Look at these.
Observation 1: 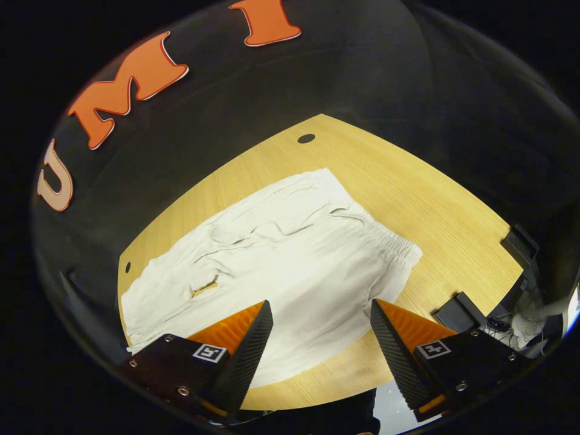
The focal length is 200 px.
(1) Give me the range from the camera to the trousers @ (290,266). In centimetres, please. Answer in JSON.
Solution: {"estimate_cm": 30.2}
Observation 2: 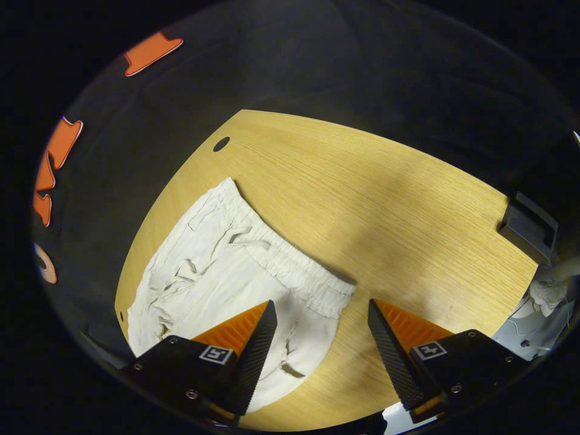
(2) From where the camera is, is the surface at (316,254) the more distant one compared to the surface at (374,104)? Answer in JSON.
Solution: {"estimate": false}
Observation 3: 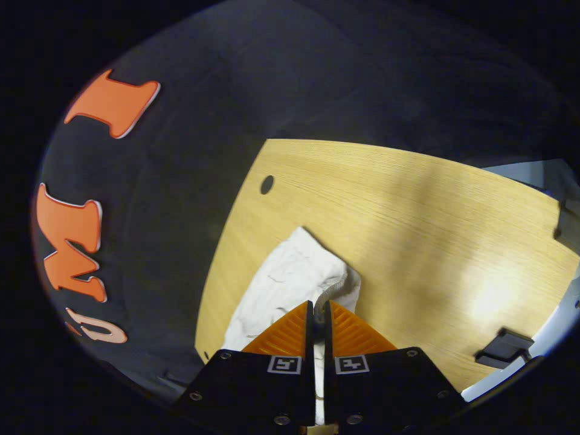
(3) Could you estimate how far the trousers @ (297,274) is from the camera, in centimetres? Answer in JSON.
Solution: {"estimate_cm": 32.1}
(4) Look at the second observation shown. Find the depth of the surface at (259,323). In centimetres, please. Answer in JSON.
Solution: {"estimate_cm": 10.9}
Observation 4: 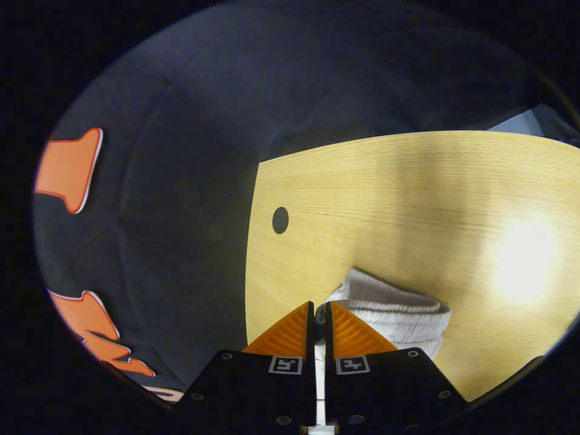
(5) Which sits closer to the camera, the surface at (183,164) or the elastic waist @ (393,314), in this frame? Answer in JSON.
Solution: {"estimate": "elastic waist @ (393,314)"}
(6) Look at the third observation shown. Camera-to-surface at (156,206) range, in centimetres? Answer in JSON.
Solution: {"estimate_cm": 43.2}
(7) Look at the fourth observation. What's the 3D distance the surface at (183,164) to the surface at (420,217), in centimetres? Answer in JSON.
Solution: {"estimate_cm": 42.9}
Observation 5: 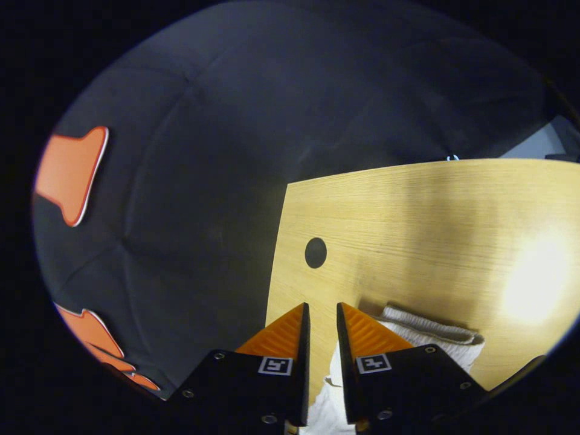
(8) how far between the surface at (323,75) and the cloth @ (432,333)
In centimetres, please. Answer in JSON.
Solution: {"estimate_cm": 56.1}
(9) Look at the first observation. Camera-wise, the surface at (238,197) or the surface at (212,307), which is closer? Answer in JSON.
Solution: {"estimate": "surface at (212,307)"}
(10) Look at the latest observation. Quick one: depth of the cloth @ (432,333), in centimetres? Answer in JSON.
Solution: {"estimate_cm": 12.5}
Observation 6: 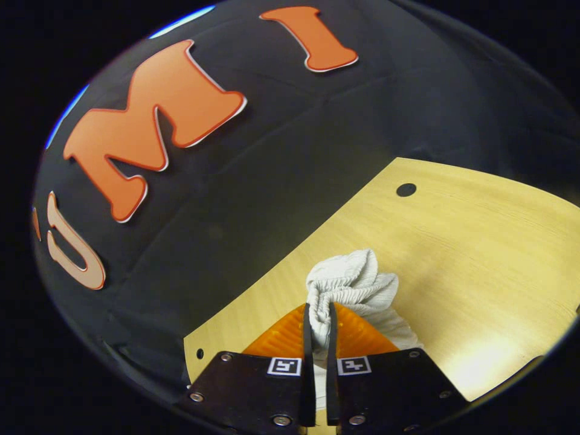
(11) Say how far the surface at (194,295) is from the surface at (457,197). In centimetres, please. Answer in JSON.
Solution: {"estimate_cm": 78.4}
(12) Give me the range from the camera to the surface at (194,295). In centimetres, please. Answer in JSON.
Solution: {"estimate_cm": 51.2}
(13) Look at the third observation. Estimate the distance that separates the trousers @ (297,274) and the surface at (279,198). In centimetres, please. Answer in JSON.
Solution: {"estimate_cm": 20.5}
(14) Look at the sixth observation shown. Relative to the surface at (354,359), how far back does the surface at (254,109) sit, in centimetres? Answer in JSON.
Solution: {"estimate_cm": 31.9}
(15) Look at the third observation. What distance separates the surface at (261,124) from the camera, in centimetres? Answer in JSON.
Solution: {"estimate_cm": 55.0}
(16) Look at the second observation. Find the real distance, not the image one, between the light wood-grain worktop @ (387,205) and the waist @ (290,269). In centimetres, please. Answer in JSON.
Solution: {"estimate_cm": 13.3}
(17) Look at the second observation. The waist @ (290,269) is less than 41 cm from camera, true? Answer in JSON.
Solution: {"estimate": true}
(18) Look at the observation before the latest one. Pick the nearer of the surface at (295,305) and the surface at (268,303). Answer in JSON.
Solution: {"estimate": "surface at (295,305)"}
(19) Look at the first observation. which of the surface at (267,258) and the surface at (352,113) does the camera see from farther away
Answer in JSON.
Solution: {"estimate": "surface at (352,113)"}
